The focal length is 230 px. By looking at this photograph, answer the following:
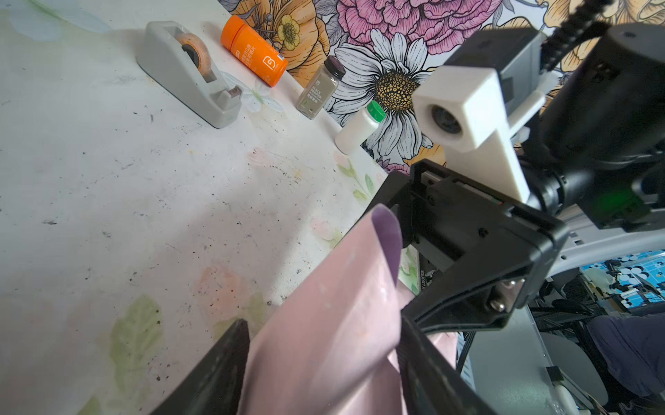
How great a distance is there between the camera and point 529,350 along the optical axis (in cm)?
59.1

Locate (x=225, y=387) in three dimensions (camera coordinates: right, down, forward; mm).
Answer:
(-32, 58, 77)

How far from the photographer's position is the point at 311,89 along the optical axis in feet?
1.440

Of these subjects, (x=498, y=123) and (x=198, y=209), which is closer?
(x=498, y=123)

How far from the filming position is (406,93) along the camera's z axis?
0.562m

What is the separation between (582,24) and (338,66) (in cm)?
35.8

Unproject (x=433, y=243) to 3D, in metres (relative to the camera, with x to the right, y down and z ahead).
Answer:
(0.086, 0.033, 0.185)

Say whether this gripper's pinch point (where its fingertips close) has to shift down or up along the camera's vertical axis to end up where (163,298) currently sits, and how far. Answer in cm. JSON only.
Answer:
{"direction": "down", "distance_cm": 2.1}

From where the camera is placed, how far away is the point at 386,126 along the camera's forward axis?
0.615m

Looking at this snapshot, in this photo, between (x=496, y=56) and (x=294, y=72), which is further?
(x=294, y=72)

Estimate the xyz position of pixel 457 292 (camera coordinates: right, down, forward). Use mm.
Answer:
(68, 44, 119)

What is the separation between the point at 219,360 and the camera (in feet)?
0.238

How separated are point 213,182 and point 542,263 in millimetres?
282

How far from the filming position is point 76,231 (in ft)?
0.555

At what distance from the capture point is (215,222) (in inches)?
9.46

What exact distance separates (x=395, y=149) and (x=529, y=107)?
0.548m

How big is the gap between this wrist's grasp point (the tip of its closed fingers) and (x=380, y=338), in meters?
0.027

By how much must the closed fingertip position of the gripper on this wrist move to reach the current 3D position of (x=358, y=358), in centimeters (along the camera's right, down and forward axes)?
(1.2, -0.4, -2.0)

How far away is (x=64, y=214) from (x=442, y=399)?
0.248 m

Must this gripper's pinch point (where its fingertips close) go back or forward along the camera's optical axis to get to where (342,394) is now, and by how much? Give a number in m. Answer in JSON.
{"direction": "back", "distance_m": 0.021}

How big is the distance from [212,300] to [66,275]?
9.4 cm

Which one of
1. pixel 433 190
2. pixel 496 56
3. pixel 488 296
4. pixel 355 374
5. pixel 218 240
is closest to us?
pixel 355 374

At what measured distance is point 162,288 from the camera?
18.4 centimetres

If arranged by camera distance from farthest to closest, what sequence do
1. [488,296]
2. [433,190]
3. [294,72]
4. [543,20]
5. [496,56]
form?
[294,72] > [543,20] > [433,190] > [488,296] > [496,56]

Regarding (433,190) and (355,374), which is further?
(433,190)

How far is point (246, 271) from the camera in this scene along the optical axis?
0.768 ft

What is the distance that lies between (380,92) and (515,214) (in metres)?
0.510
